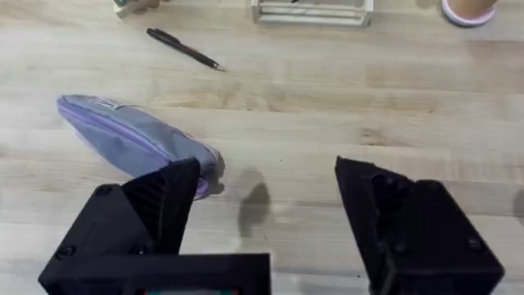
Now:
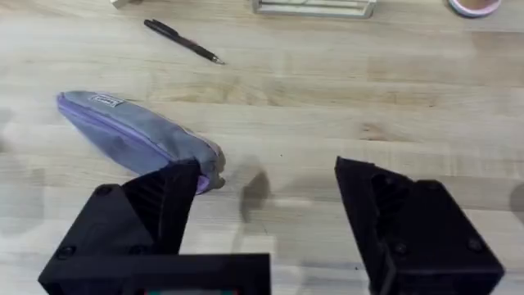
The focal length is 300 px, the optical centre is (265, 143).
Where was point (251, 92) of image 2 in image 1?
[251, 98]
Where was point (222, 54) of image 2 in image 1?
[223, 61]
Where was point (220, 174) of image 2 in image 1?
[219, 180]
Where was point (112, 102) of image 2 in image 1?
[113, 106]
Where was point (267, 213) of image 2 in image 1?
[267, 219]
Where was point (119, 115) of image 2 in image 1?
[120, 117]
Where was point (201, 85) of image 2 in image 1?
[202, 91]
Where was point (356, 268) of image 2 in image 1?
[358, 276]
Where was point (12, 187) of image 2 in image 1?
[9, 192]
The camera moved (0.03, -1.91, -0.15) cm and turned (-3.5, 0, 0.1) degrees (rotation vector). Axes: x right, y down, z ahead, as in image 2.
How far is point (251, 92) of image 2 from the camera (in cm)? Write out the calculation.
Match in image 1: (251, 98)
Lens distortion: small
Without the rotation = (251, 98) rotated by (3.5, 0, -0.1) degrees = (251, 79)
Parallax in y = 79 − 92 = -13 px
Pixels from centre = 79 − 143 = -64 px
Depth = (focal length × move down − pixels from centre × move ahead) ÷ parallax = (300 × (-1.91) − (-64) × (-0.15)) ÷ (-13) = (-573 − 9.6) ÷ (-13) = -582.6 ÷ (-13) = 44.8 cm
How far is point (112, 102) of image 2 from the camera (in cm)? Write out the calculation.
Match in image 1: (113, 106)
Lens distortion: small
Without the rotation = (113, 106) rotated by (3.5, 0, -0.1) degrees = (111, 87)
Parallax in y = 87 − 102 = -15 px
Pixels from centre = 87 − 143 = -56 px
Depth = (focal length × move down − pixels from centre × move ahead) ÷ parallax = (300 × (-1.91) − (-56) × (-0.15)) ÷ (-15) = (-573 − 8.4) ÷ (-15) = -581.4 ÷ (-15) = 38.8 cm
